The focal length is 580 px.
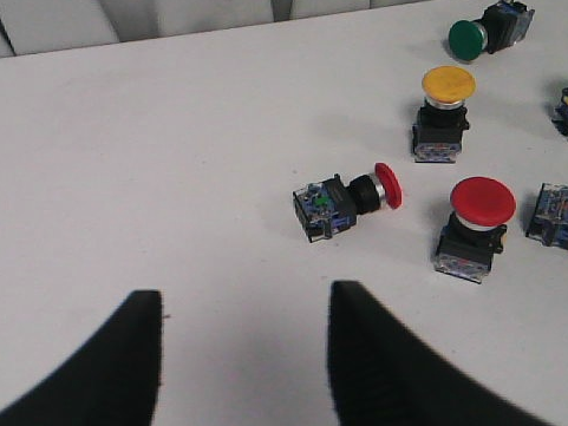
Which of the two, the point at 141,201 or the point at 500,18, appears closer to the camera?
the point at 141,201

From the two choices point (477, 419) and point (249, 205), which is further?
point (249, 205)

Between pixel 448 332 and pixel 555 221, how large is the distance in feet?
0.354

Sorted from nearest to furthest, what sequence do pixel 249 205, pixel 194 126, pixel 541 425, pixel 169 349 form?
1. pixel 541 425
2. pixel 169 349
3. pixel 249 205
4. pixel 194 126

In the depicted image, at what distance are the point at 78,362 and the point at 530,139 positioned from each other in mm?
474

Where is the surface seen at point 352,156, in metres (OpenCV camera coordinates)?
(0.058, -0.048, 0.488)

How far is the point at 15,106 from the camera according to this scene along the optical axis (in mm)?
550

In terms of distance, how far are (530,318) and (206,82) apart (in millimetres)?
348

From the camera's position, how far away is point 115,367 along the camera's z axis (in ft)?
0.284

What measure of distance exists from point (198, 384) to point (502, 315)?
0.205 m

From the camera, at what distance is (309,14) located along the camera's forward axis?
605mm

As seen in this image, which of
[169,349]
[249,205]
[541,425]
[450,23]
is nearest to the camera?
[541,425]

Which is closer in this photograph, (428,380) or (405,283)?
(428,380)

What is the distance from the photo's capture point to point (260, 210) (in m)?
0.459

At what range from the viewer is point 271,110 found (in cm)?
52.6

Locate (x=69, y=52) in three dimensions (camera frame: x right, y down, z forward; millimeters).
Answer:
(-225, -168, 594)

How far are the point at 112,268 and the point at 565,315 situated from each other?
1.039 feet

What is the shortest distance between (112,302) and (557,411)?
11.67 inches

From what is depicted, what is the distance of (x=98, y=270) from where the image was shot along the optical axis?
0.435 m

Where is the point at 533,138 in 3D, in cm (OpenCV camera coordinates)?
(20.7, -6.2, 49.1)

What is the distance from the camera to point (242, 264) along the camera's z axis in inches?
16.96

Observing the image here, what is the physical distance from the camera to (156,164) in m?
0.495

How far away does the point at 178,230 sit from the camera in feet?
1.482
